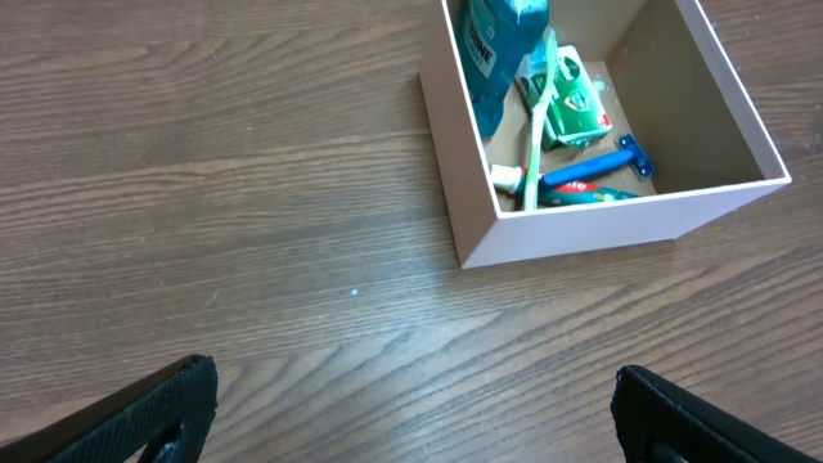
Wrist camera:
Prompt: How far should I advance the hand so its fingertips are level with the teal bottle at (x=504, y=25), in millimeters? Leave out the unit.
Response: 200

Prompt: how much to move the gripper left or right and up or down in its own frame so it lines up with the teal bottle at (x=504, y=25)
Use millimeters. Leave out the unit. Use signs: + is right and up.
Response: (+54, +74)

